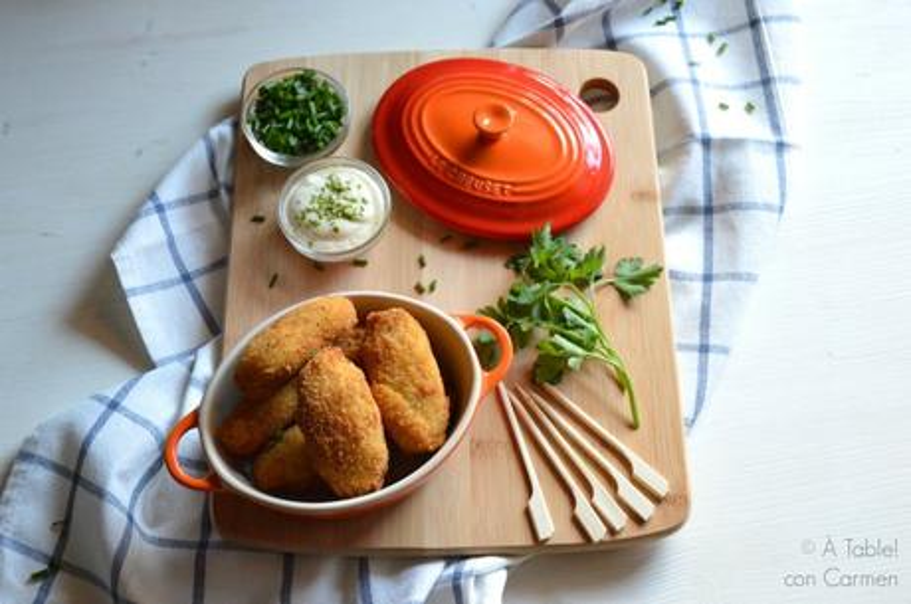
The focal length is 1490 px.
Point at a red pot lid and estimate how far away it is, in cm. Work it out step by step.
Pixel: (492, 147)
Edge pixels: (375, 115), (610, 181)
Size in the image = √((610 - 375)² + (181 - 115)²) = 244 px
Physical size ≈ 14.9 cm
Depth = focal length × physical size / size in the image = 1490 × 14.9 / 244 = 91.0 cm
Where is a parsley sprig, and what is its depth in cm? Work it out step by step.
Pixel: (567, 307)
Edge pixels: (533, 234), (632, 426)
Size in the image = √((632 - 533)² + (426 - 234)²) = 216 px
Physical size ≈ 12.4 cm
Depth = focal length × physical size / size in the image = 1490 × 12.4 / 216 = 85.5 cm
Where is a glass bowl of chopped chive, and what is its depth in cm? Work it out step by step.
Pixel: (296, 117)
Edge pixels: (244, 131), (347, 101)
Size in the image = √((347 - 244)² + (131 - 101)²) = 107 px
Physical size ≈ 6.6 cm
Depth = focal length × physical size / size in the image = 1490 × 6.6 / 107 = 91.9 cm
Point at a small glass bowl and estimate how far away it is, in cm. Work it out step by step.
Pixel: (315, 169)
Edge pixels: (282, 230), (387, 187)
Size in the image = √((387 - 282)² + (230 - 187)²) = 113 px
Physical size ≈ 6.8 cm
Depth = focal length × physical size / size in the image = 1490 × 6.8 / 113 = 89.7 cm
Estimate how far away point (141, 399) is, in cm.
86.9
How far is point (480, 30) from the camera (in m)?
1.02
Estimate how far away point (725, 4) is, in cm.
98.9
